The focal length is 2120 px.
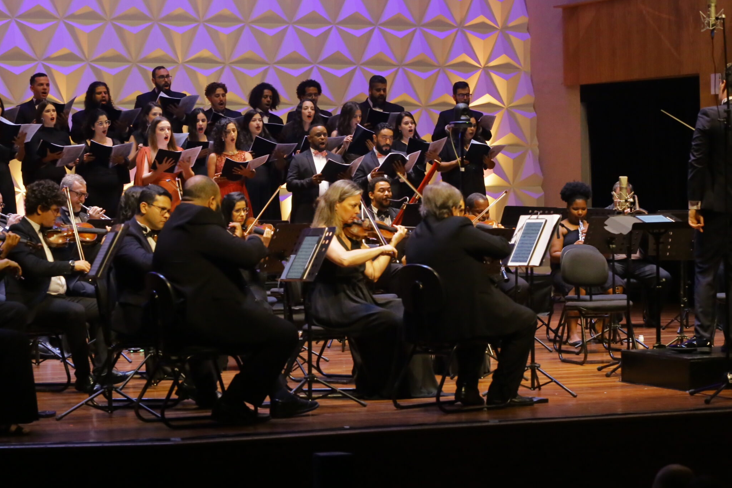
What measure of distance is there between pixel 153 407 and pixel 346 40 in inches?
455

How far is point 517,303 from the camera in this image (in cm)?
1105

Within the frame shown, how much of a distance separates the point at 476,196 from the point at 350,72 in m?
7.33

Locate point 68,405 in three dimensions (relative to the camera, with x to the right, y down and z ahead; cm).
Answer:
(-146, 79, 1041)

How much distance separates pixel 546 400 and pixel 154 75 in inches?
314

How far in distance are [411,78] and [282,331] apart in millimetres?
13033

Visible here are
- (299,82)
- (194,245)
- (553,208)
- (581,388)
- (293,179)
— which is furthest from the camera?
(299,82)

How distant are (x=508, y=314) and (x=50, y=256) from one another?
2850 millimetres

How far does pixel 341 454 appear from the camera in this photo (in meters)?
6.52

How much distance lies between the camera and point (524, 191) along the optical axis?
2233 centimetres

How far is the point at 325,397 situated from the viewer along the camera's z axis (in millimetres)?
10678

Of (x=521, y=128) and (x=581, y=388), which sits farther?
(x=521, y=128)

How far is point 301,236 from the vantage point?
10155 millimetres

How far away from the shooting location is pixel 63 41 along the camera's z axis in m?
19.6

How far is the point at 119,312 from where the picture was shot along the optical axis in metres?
9.77

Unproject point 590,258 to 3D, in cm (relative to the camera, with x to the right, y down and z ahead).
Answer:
(140, 9, 1326)

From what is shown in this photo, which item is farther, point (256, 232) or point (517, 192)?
point (517, 192)

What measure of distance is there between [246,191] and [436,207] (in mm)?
6464

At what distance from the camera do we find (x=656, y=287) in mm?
11822

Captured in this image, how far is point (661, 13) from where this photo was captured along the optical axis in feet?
65.3

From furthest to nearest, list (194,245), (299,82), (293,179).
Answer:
(299,82) > (293,179) > (194,245)

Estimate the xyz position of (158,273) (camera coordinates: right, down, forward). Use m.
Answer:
(-0.87, 0.12, 8.92)

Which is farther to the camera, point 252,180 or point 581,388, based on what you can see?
point 252,180
